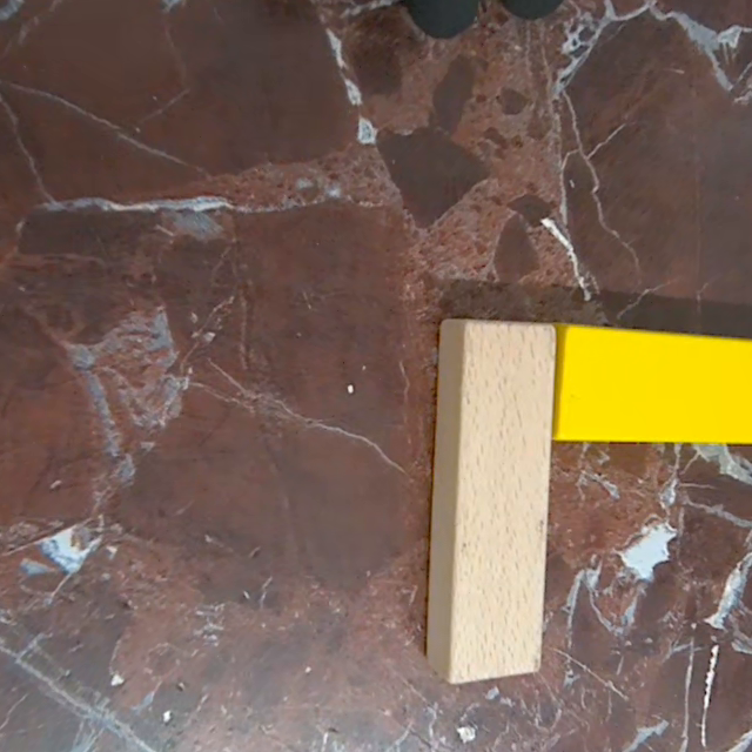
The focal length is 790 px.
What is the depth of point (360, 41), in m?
0.201
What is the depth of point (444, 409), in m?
0.211
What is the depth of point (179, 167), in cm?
18.6
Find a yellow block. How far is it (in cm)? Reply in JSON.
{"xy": [646, 387], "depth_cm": 22.4}
